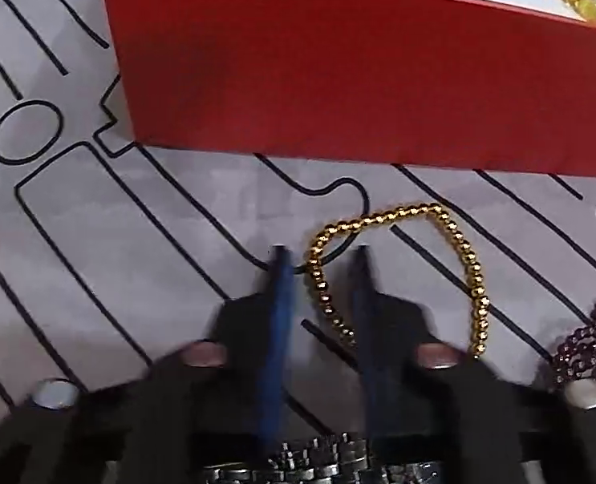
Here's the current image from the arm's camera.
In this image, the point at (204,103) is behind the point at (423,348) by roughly 3.9 cm.
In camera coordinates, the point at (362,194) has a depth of 14.4 cm.
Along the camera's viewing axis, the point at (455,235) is 13.8 cm out.
